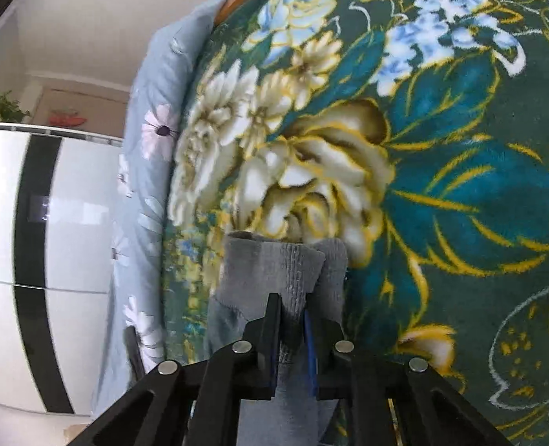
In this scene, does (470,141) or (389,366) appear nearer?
(389,366)

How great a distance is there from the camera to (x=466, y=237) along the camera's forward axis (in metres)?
0.086

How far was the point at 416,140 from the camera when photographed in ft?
0.363

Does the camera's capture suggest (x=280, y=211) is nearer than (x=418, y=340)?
No

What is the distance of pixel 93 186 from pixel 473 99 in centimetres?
173.3

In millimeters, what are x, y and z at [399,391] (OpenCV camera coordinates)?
(40, 54, 56)

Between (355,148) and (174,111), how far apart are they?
44.1 centimetres

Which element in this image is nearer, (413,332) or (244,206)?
(413,332)

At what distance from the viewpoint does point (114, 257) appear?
1.905ft

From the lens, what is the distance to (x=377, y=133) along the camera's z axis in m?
0.131

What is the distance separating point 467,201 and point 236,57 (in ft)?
1.184

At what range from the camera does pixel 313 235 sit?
0.161 m

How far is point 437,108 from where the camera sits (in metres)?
0.100

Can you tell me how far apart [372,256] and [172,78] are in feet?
1.771

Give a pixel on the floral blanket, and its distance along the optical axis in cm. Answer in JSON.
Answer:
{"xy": [458, 195], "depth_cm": 9.1}

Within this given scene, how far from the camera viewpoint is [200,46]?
462 mm

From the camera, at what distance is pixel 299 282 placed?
0.384ft

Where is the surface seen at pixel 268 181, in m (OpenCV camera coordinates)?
(-0.006, -0.036, 0.208)
